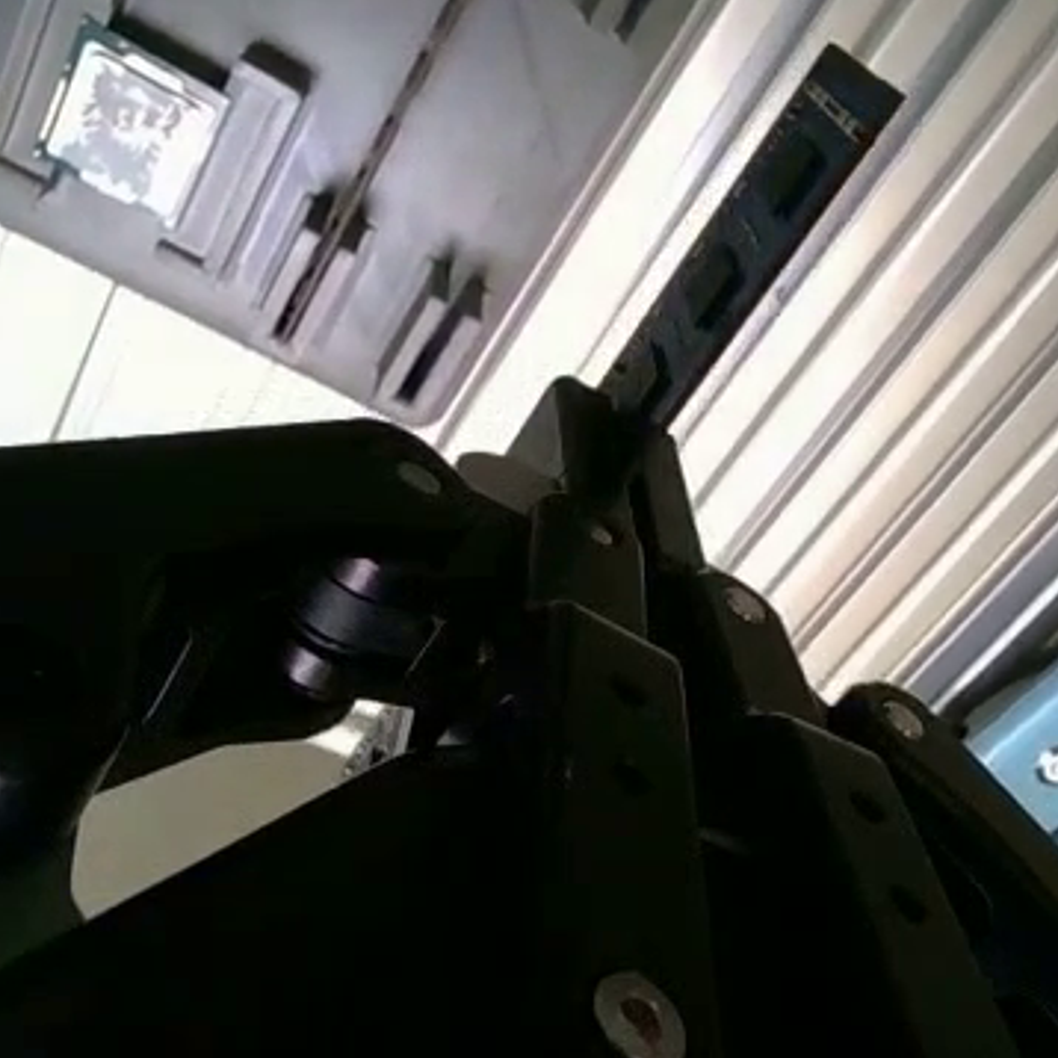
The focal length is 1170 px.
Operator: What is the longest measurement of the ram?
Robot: ~1.9in
